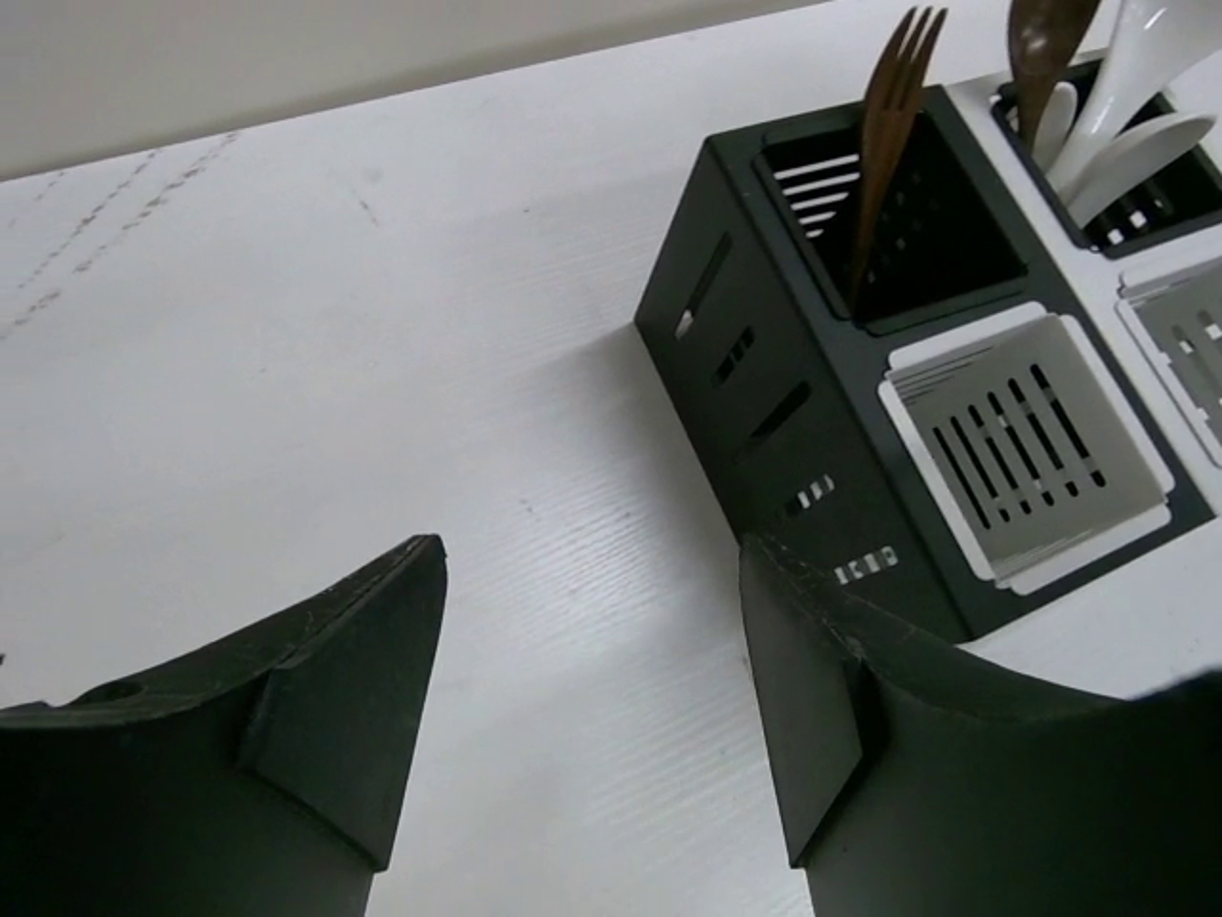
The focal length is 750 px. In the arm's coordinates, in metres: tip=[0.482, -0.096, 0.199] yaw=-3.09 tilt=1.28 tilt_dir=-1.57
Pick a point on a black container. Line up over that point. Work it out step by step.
Black container: at (766, 363)
Spot straight below the gripper: (530, 669)
Offset right in the image ≈ 0.076 m
Offset up in the image ≈ 0.098 m
Image right, in the arm's axes = (cos(yaw), sin(yaw)) = (cos(-3.09), sin(-3.09)) = (-0.999, -0.052)
Image up, in the arm's axes = (-sin(yaw), cos(yaw)) = (0.052, -0.999)
Move = offset right × image right + offset up × image up = 0.076 × (-0.999, -0.052) + 0.098 × (0.052, -0.999) = (-0.071, -0.102) m
Target = tip + move = (0.482, -0.096) + (-0.071, -0.102) = (0.411, -0.198) m
Distance to move = √((-0.071)² + (-0.102)²) = 0.124 m
Lined up before the move (within 0.02 m)? 0.124 ≥ 0.02, so no
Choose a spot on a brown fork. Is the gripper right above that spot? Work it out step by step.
Brown fork: at (898, 85)
Spot straight below the gripper: (530, 669)
Offset right in the image ≈ 0.115 m
Offset up in the image ≈ 0.187 m
Image right, in the arm's axes = (cos(yaw), sin(yaw)) = (cos(-3.09), sin(-3.09)) = (-0.999, -0.052)
Image up, in the arm's axes = (-sin(yaw), cos(yaw)) = (0.052, -0.999)
Move = offset right × image right + offset up × image up = 0.115 × (-0.999, -0.052) + 0.187 × (0.052, -0.999) = (-0.105, -0.193) m
Target = tip + move = (0.482, -0.096) + (-0.105, -0.193) = (0.377, -0.289) m
Distance to move = √((-0.105)² + (-0.193)²) = 0.220 m
Lined up (within 0.02 m)? 0.220 ≥ 0.02, so no
